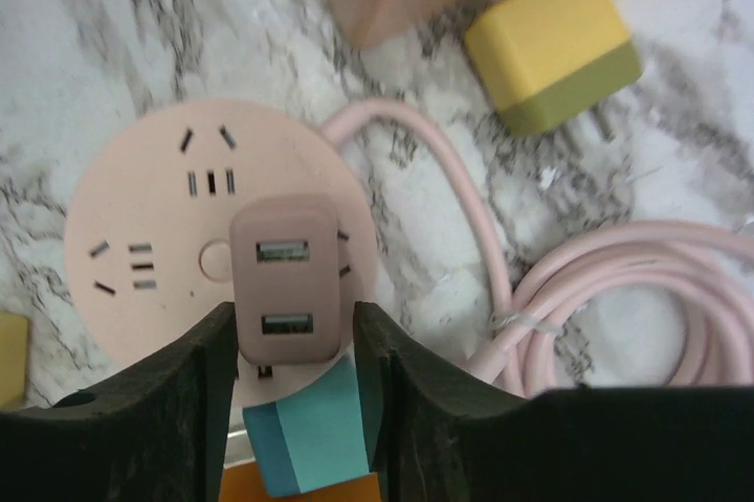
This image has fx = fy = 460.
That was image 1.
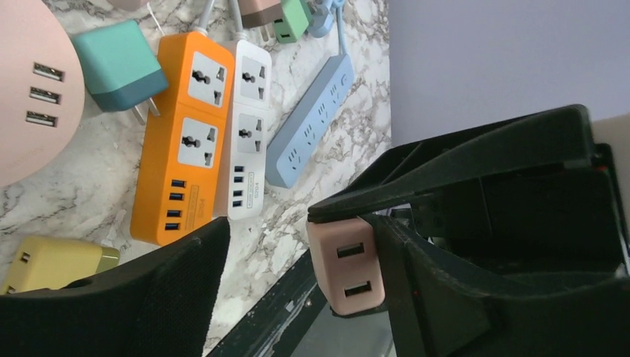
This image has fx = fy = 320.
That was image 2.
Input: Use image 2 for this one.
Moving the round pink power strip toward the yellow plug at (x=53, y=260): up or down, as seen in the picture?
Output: down
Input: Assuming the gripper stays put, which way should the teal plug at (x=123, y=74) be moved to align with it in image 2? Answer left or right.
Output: right
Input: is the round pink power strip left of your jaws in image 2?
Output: yes
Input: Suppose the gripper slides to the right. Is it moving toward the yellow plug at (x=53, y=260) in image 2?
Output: no
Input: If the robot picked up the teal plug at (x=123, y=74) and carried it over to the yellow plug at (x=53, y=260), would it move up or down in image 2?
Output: down
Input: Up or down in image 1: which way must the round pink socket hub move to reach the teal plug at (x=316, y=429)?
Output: down
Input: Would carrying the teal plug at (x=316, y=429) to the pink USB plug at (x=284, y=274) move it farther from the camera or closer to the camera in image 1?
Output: closer
